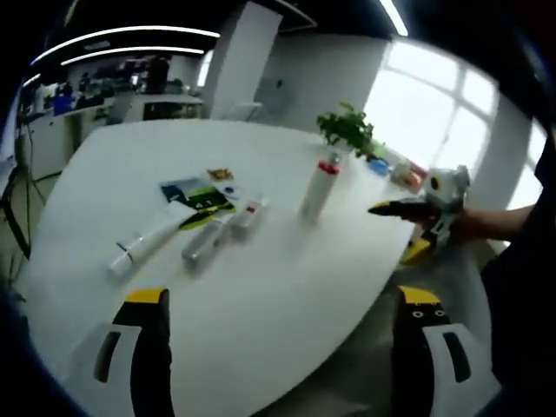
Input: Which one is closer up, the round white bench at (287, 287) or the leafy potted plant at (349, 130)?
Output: the round white bench
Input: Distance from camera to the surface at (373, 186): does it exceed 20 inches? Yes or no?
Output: yes
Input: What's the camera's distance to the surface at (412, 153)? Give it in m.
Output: about 1.885 metres
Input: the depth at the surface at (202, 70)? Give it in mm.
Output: about 3951 millimetres
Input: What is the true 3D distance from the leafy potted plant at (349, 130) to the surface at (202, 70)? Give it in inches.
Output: about 213.2 inches
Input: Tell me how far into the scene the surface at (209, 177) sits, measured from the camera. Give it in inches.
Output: about 17.0 inches
